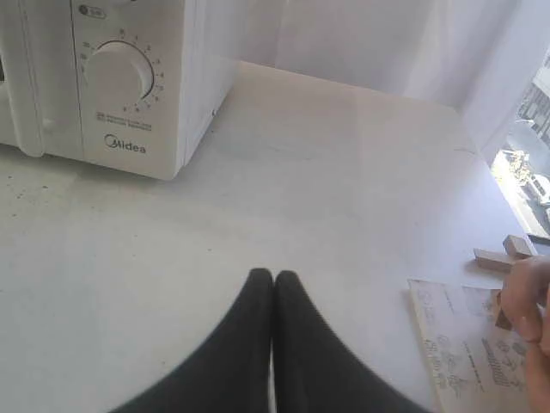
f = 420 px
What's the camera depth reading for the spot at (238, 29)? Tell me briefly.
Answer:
Depth: 21.5 inches.
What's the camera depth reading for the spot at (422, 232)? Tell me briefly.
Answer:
Depth: 17.4 inches.
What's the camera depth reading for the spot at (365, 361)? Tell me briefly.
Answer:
Depth: 12.1 inches.
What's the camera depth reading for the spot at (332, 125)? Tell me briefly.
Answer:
Depth: 24.0 inches.
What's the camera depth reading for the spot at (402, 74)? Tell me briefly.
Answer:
Depth: 29.4 inches.
